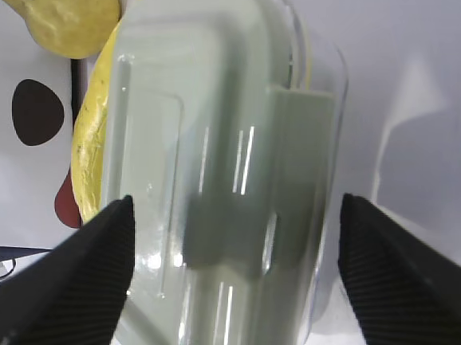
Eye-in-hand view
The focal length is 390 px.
Suppose the green lid near 221,121 is centered in the frame; which way should the camera turn to center the banana near 88,137 instead, right or left?
Left.

Does a push to the right in the image carry the green lid near 221,121 toward or away from the banana near 88,137?
Away from.

To bring the camera into contact with one of the banana near 88,137 or the green lid near 221,121, which needs more travel?
The banana.

Assuming they are the same real size, which would fill more of this camera's frame, the banana near 88,137 or the green lid near 221,121?
The green lid.

